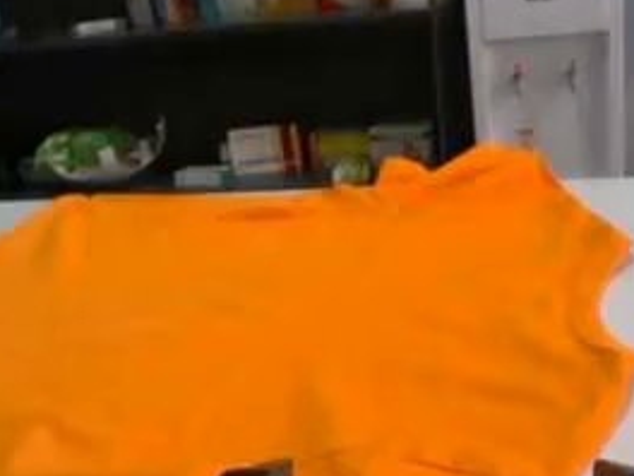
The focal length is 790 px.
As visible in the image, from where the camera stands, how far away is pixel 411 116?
2.023 meters

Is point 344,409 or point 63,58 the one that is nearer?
point 344,409

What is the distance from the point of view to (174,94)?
2.201 meters

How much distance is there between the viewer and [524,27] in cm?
150.8

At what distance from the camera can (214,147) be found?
222.8 cm

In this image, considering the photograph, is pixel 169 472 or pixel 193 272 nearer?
pixel 169 472

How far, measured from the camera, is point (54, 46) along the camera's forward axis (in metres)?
1.965

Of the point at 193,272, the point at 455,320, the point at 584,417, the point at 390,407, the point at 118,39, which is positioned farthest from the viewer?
the point at 118,39

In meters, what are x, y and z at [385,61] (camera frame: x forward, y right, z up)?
(1.988, 0.177, 0.437)

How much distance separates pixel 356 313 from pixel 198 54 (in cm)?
177.2

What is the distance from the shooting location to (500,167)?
0.642 m

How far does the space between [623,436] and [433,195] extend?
331mm

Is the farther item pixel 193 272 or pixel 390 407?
pixel 193 272

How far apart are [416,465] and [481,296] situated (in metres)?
0.157

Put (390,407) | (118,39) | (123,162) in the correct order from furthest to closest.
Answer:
(123,162) > (118,39) > (390,407)

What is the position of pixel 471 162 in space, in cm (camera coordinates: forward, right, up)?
(65.9, 13.2, 6.3)

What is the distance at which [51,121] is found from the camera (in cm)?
234.9

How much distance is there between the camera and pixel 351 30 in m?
1.981

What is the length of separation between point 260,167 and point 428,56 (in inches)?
19.86

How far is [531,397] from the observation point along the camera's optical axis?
0.358m

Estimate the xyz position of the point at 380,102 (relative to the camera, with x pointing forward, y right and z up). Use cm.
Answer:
(203.5, 16.9, 34.4)

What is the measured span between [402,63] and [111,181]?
0.799 m

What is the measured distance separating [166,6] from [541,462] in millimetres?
1879
